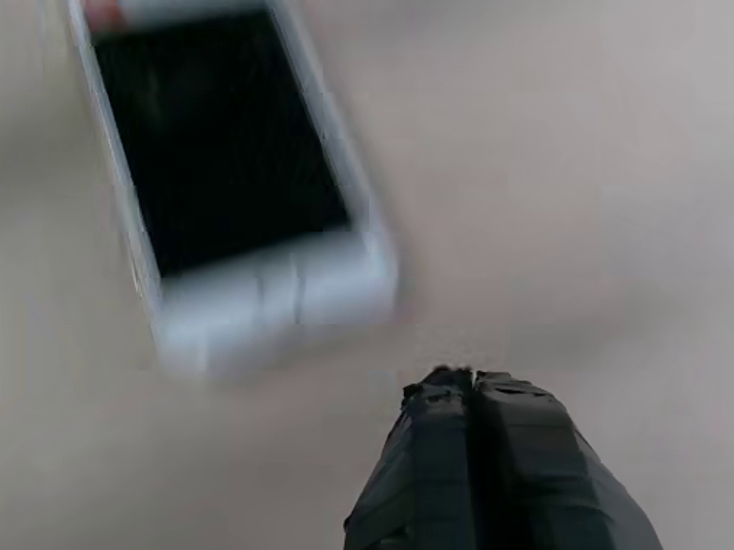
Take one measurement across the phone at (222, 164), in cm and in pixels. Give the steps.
True span ~ 6.1 cm
Edge pixels: (119, 194), (346, 130)
Apparent span = sqrt((346 - 119)**2 + (194 - 130)**2) = 236 px
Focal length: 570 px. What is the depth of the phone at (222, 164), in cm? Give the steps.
Depth = focal length * true span / apparent span = 570 * 6.1 / 236 = 14.7 cm
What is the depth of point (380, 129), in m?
0.162
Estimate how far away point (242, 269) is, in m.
0.139
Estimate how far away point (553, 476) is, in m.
0.064
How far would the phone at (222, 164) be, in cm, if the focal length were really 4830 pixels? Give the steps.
Depth = focal length * true span / apparent span = 4830 * 6.1 / 236 = 124.8 cm
